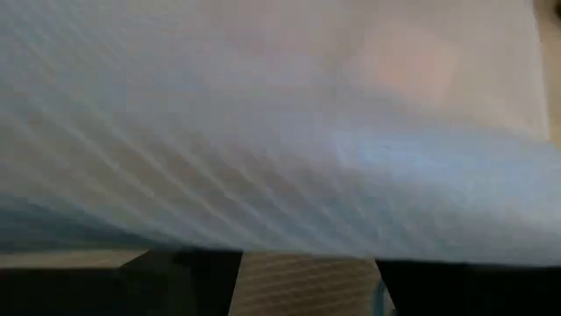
farther of the spot at [483, 46] and the spot at [264, 298] = spot at [483, 46]
the spot at [382, 39] vs the spot at [276, 276] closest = spot at [276, 276]
estimated depth of the spot at [499, 33] (centimeters) = 16
range the spot at [382, 39] to the spot at [490, 37] (centimeters) = 7
the spot at [490, 37] distance from viewpoint (centimeters) = 16
